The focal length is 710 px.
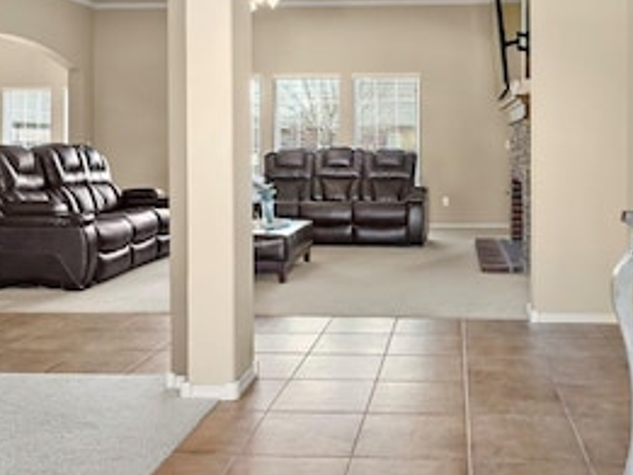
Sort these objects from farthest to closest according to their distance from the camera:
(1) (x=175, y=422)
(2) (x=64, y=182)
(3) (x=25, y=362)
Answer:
(2) (x=64, y=182), (3) (x=25, y=362), (1) (x=175, y=422)

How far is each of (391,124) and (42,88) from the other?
517cm

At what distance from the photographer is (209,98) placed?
3248mm

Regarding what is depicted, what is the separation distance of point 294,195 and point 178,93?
5.32 meters

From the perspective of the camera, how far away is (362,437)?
2.86 m

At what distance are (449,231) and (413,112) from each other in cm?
168

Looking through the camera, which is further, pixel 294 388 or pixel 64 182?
pixel 64 182

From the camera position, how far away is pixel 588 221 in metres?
4.28

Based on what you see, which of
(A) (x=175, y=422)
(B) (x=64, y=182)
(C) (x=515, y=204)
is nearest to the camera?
(A) (x=175, y=422)

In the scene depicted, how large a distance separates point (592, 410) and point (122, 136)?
853 centimetres

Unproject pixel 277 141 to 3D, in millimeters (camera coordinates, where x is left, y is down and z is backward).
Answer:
(500, -1363, -9923)

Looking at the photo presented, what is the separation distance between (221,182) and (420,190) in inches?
205

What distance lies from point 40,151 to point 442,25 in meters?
5.23

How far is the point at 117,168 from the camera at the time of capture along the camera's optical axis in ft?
33.9

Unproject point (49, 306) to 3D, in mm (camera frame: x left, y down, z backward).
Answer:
(1886, 457, -5560)

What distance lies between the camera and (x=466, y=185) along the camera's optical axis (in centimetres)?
933

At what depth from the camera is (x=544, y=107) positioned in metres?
4.23

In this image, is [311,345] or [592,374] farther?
[311,345]

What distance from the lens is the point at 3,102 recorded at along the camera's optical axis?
35.5ft

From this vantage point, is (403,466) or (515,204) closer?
(403,466)

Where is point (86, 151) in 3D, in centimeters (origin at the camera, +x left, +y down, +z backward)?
(226, -90, -742)

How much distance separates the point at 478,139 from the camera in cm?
922

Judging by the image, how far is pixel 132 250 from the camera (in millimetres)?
6727
